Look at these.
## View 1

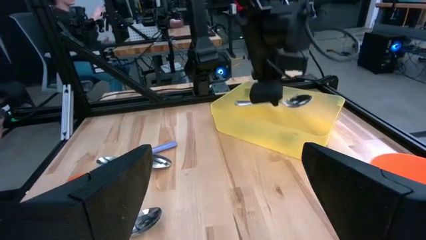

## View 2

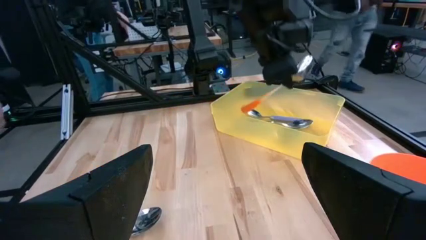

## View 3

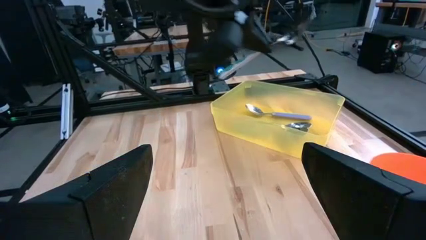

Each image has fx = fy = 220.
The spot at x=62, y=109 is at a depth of 57.0 cm.
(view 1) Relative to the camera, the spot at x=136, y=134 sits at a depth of 54.4 cm.
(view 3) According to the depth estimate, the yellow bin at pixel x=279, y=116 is 55.6 cm from the camera.
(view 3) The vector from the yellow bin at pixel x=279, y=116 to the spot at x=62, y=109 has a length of 56.9 cm.
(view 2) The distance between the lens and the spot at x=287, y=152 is 42.7 cm.
